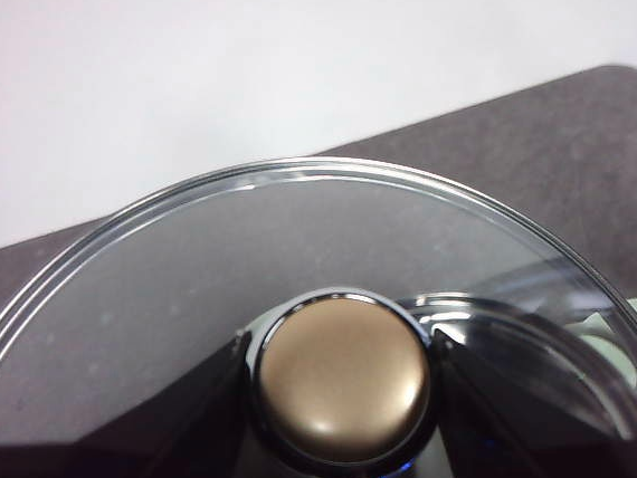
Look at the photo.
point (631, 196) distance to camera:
0.664 meters
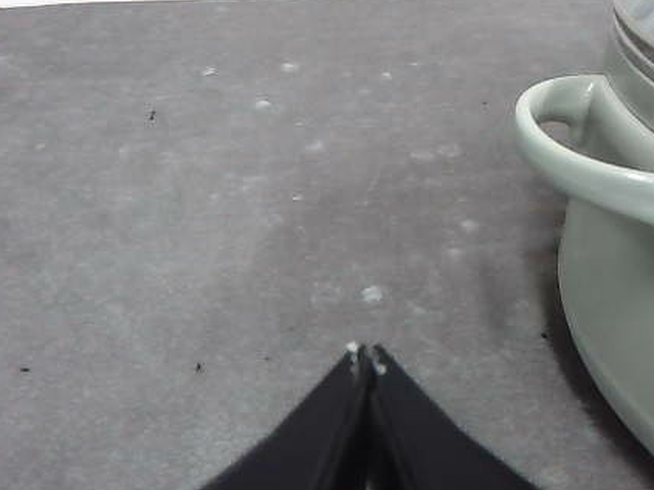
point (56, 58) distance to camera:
0.601 meters
